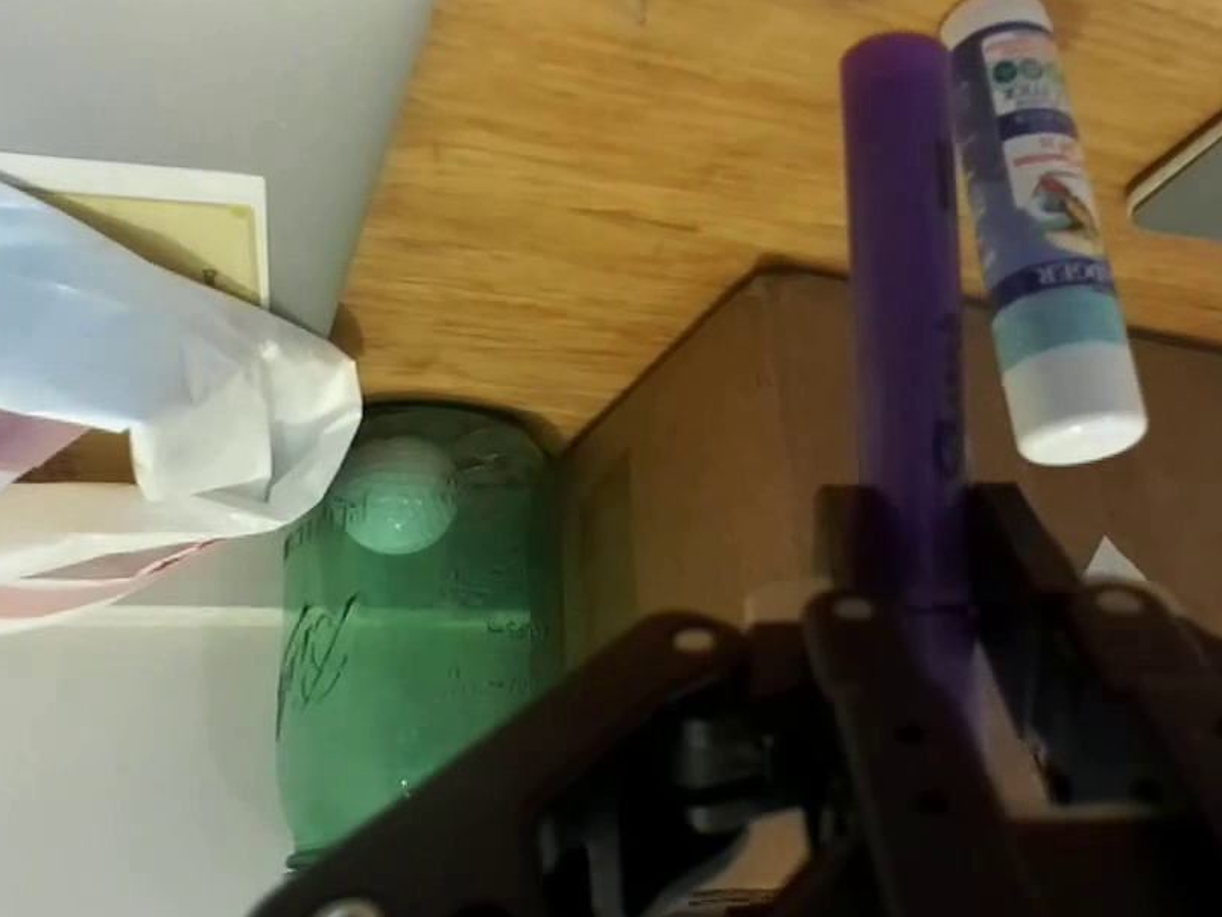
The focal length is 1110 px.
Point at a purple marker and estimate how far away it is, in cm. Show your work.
Position in the image: (905, 276)
Endpoints: (858, 381), (961, 376)
Size in pixels = sqrt((961 - 858)^2 + (381 - 376)^2) = 103 px
Real size ≈ 1.5 cm
Depth = focal length * real size / size in pixels = 1110 * 1.5 / 103 = 16.2 cm
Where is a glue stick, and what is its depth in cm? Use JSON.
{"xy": [1067, 371], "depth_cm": 19.4}
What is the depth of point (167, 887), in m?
0.391
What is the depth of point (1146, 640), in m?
0.118
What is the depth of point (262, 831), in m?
0.407
